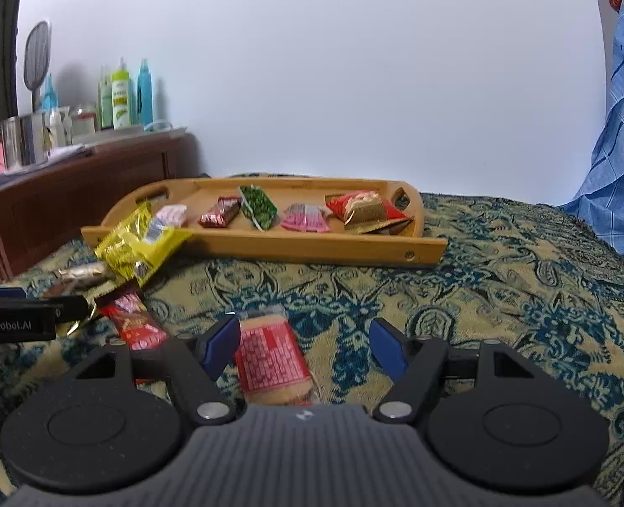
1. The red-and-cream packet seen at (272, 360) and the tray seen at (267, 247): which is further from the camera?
the tray
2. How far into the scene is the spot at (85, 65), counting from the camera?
665 mm
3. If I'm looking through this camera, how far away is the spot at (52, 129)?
447 mm
